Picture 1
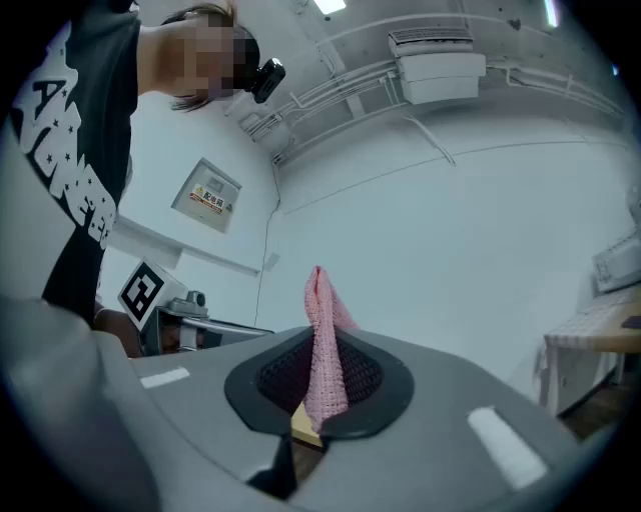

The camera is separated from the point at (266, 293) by 129 centimeters.
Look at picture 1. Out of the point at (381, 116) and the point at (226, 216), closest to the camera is the point at (226, 216).
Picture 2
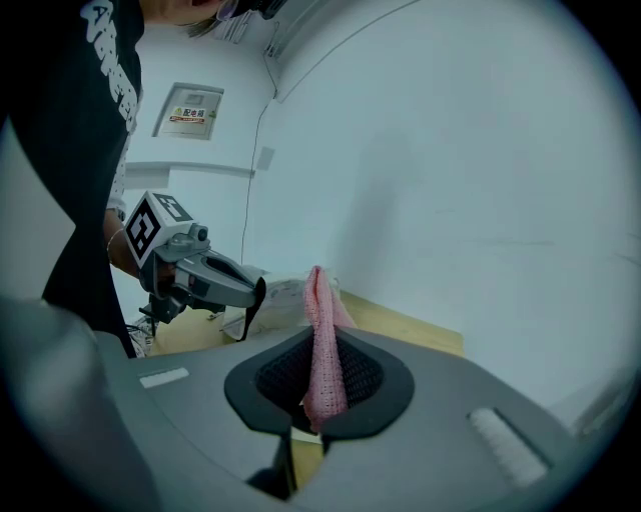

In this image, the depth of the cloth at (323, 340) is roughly 9 centimeters.
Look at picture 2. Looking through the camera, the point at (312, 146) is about 69 centimeters away.
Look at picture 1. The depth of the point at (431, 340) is 61 centimeters.
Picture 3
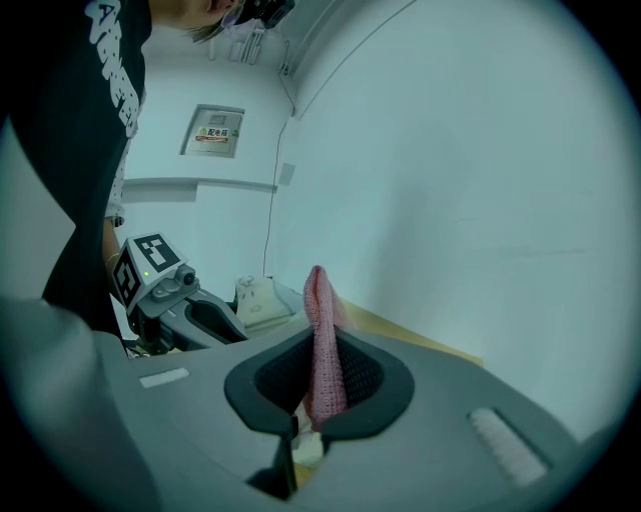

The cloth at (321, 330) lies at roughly 9 centimeters from the camera.
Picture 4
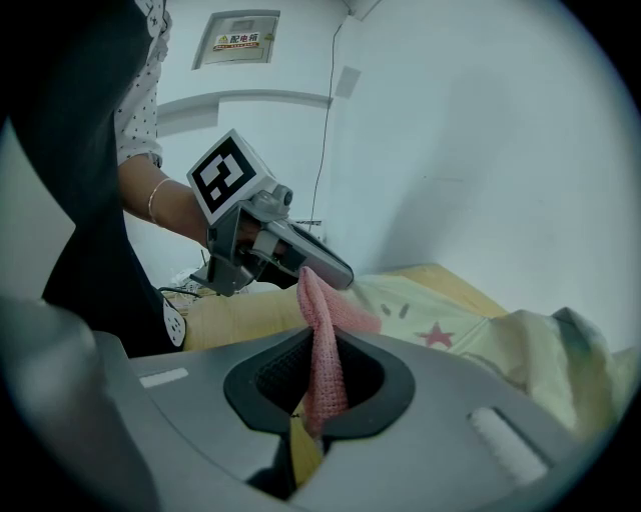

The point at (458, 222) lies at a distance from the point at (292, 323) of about 47 centimeters.
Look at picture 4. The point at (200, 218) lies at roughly 13 centimeters from the camera.
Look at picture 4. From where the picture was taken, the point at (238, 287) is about 15 centimeters away.
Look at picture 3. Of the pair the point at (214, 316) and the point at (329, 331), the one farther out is the point at (214, 316).
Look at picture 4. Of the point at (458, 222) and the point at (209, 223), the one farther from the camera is the point at (458, 222).
